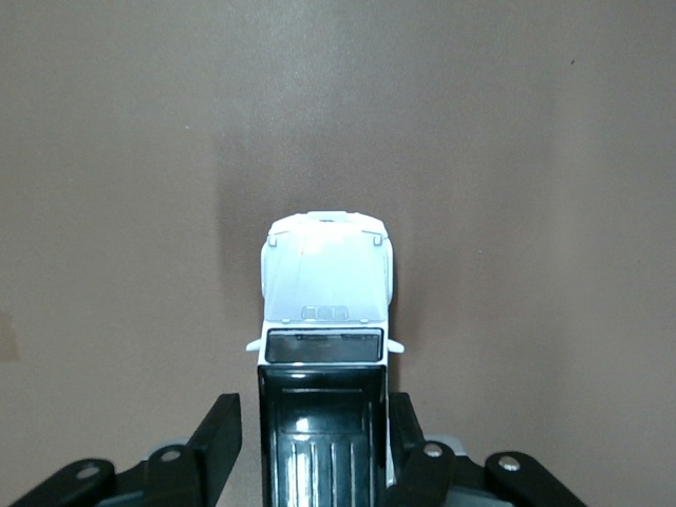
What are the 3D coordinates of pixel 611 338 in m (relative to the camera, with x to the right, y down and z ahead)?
(0.119, 0.035, 0.179)

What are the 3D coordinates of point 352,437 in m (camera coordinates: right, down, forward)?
(0.004, 0.058, 0.131)

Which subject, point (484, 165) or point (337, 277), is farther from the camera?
point (484, 165)

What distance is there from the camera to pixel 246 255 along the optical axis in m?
0.181

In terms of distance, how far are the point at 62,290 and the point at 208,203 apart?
0.080 metres

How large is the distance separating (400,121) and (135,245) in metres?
0.128

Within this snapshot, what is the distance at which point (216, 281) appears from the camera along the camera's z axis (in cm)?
18.3

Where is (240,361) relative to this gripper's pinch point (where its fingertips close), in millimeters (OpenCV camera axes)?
(-36, -15, 21)

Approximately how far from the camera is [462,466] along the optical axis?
0.114 meters

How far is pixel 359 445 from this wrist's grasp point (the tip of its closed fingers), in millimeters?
37

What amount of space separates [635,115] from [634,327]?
91 millimetres

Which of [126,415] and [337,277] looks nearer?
[337,277]

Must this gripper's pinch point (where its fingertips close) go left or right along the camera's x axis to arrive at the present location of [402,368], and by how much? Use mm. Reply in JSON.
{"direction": "right", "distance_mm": 38}

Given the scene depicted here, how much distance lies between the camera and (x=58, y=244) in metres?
0.183

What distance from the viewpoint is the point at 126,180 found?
0.180 meters

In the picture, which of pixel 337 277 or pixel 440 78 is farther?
pixel 440 78

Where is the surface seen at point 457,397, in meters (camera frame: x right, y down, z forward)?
(0.052, 0.063, 0.184)

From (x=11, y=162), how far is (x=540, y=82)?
23.2cm

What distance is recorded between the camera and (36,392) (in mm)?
191

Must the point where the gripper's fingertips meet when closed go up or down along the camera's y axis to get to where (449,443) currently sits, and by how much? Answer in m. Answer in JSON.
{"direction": "down", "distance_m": 0.022}

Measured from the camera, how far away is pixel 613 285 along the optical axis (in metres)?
0.176

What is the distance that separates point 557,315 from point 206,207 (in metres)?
0.161

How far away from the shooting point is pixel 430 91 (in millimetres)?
171

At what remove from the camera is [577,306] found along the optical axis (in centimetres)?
17.8

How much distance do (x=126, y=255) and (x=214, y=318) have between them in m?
0.049
